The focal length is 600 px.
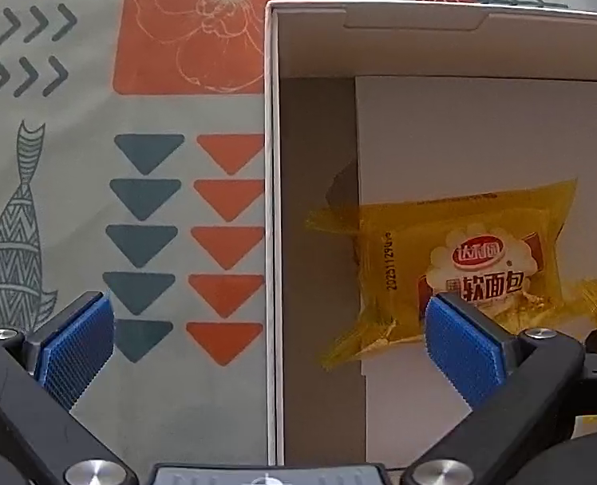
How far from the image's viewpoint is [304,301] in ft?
0.764

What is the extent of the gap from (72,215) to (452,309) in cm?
17.1

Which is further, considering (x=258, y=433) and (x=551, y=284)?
(x=258, y=433)

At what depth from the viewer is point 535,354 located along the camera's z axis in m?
0.094

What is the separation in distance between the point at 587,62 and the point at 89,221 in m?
0.224

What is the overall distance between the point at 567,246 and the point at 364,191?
0.305 feet

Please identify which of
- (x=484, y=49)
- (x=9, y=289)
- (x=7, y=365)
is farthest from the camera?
(x=9, y=289)

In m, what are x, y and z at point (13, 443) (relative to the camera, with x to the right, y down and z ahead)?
(-0.038, 0.029, 0.072)

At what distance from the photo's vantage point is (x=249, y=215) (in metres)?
0.243

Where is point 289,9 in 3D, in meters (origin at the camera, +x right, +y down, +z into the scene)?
(-0.003, -0.076, 0.183)

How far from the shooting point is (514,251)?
19.8cm

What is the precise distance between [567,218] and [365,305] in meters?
0.107

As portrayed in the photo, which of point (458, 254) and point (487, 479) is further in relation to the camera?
point (458, 254)

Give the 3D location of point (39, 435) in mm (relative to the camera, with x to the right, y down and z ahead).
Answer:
(-33, 26, 70)

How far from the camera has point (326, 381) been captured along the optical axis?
0.231 metres

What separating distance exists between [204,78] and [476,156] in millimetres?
122

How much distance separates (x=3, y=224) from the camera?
238mm

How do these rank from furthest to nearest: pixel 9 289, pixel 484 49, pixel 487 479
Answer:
pixel 9 289, pixel 484 49, pixel 487 479

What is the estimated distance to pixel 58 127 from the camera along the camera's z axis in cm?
24.3

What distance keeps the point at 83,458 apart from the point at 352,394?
0.570 ft

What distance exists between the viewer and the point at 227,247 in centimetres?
24.2

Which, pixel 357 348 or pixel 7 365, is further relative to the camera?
pixel 357 348

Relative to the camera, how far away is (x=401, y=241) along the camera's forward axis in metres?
0.195
